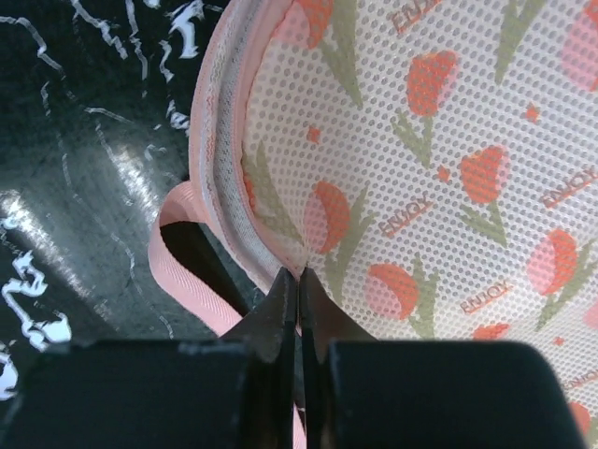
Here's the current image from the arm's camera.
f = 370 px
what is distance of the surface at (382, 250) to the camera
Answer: Around 6.1 in.
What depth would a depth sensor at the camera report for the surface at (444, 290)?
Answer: Around 6.4 in.
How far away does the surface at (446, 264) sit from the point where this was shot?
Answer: Around 6.2 in.
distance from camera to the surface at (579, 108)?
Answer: Around 5.3 in.
